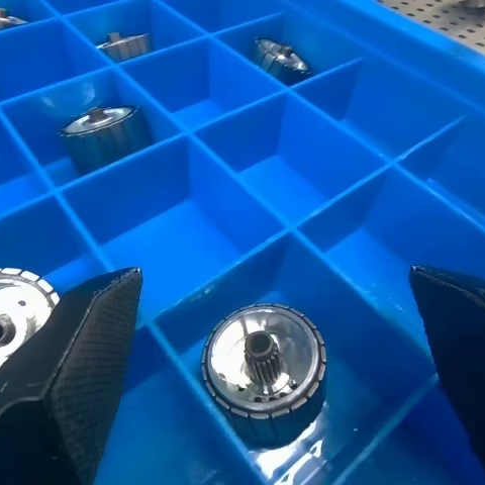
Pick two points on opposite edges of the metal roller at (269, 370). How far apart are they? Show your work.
Physical span ~ 3.9 cm
Edge pixels: (230, 315), (308, 424)
Span in the image = sqrt((308 - 230)**2 + (424 - 315)**2) = 134 px
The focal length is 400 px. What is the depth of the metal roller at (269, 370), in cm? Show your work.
Distance = focal length * physical span / span in the image = 400 * 3.9 / 134 = 11.6 cm
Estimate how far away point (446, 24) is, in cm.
34.3
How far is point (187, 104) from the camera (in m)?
0.210
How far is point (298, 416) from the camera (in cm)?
10.9
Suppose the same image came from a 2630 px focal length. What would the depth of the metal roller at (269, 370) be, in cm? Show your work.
Distance = focal length * physical span / span in the image = 2630 * 3.9 / 134 = 76.5 cm
